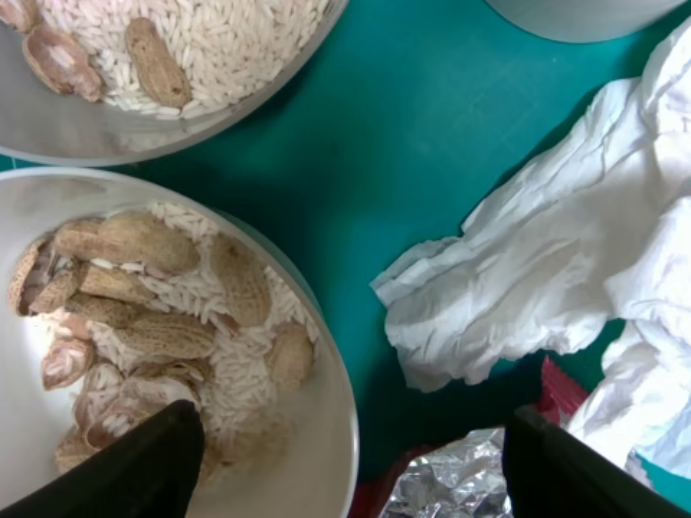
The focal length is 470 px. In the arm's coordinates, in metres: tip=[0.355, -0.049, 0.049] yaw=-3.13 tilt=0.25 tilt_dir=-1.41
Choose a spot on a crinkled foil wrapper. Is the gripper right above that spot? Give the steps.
Crinkled foil wrapper: pixel (449, 487)
Where the gripper would land: (351, 408)
Gap right in the image ≈ 0.026 m
Gap up in the image ≈ -0.032 m
Image right, in the arm's axes = (cos(yaw), sin(yaw)) = (cos(-3.13), sin(-3.13)) = (-1.000, -0.012)
Image up, in the arm's axes = (-sin(yaw), cos(yaw)) = (0.012, -1.000)
Move = gap right × image right + gap up × image up = 0.026 × (-1.000, -0.012) + (-0.032) × (0.012, -1.000) = (-0.026, 0.032) m
New position = tip + move = (0.355, -0.049) + (-0.026, 0.032) = (0.329, -0.017) m
Distance to move = √((-0.026)² + 0.032²) = 0.041 m
Lined up (within 0.02 m)? 0.041 ≥ 0.02, so no
